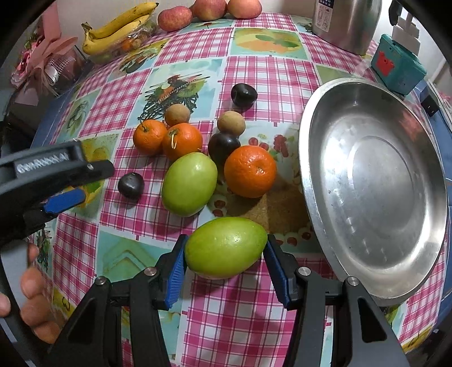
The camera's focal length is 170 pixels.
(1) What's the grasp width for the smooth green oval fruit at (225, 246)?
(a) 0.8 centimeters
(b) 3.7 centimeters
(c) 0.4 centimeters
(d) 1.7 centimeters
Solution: (b) 3.7 centimeters
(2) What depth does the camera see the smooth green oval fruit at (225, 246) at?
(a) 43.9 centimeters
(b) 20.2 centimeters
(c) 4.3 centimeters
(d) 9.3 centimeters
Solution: (d) 9.3 centimeters
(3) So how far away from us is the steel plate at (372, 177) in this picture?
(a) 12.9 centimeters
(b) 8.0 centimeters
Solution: (a) 12.9 centimeters
